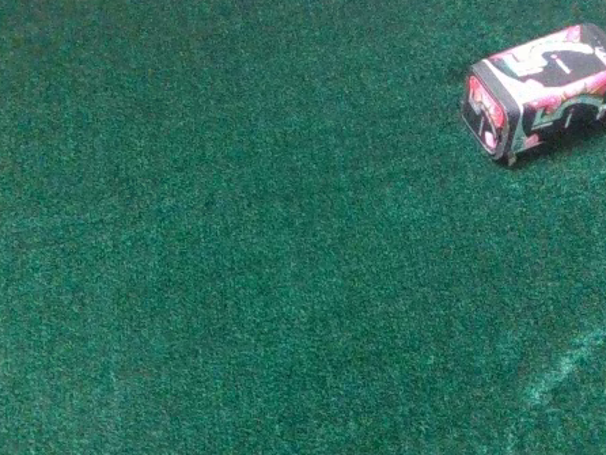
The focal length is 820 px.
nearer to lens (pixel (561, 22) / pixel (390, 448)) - Pixel (390, 448)
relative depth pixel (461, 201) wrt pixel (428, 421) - 0.070 m
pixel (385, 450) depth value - 0.364 m
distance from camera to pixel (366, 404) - 0.377 m
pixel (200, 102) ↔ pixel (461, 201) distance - 0.163 m
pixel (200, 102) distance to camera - 0.488 m
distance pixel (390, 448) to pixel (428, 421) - 0.022 m
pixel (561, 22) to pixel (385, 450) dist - 0.297 m
